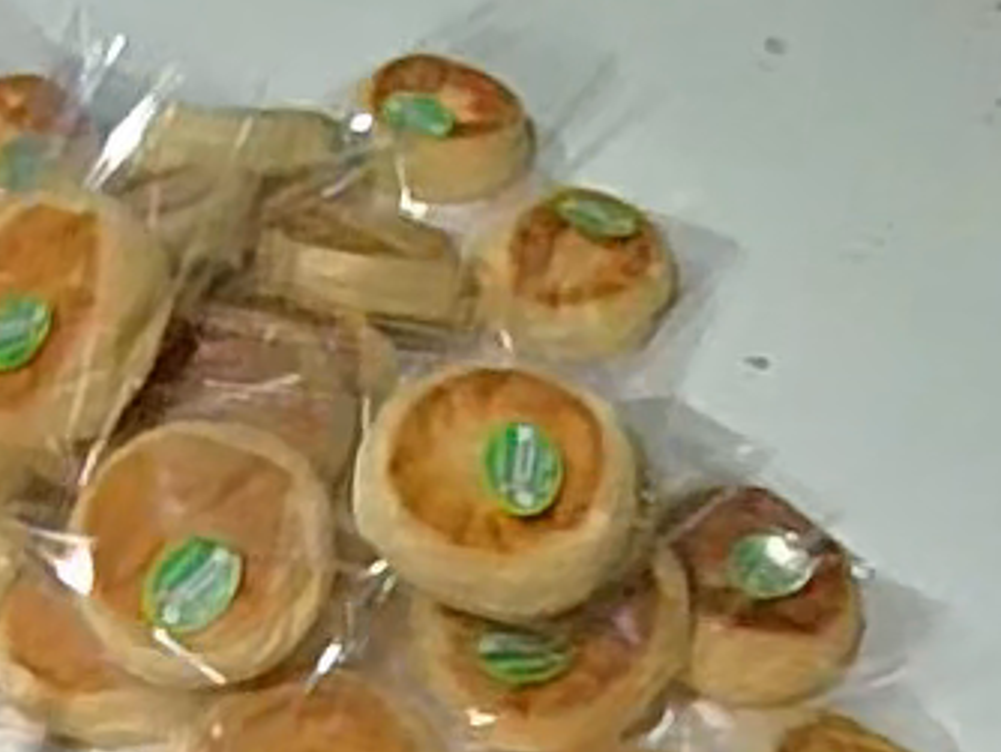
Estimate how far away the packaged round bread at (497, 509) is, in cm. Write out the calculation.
Opposite edges: (352, 492), (644, 492)
Actual size ≈ 10.8 cm
Size in pixels = 644 - 352 = 292 px
Focal length ≈ 1730 px
Depth = focal length * actual size / size in pixels = 1730 * 10.8 / 292 = 64.0 cm
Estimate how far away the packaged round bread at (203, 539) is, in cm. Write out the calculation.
Opposite edges: (203, 422), (203, 689)
Actual size ≈ 10.0 cm
Size in pixels = 689 - 422 = 267 px
Depth = focal length * actual size / size in pixels = 1730 * 10.0 / 267 = 64.8 cm
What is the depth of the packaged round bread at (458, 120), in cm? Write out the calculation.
Opposite edges: (372, 128), (535, 128)
Actual size ≈ 8.6 cm
Size in pixels = 535 - 372 = 163 px
Depth = focal length * actual size / size in pixels = 1730 * 8.6 / 163 = 91.3 cm
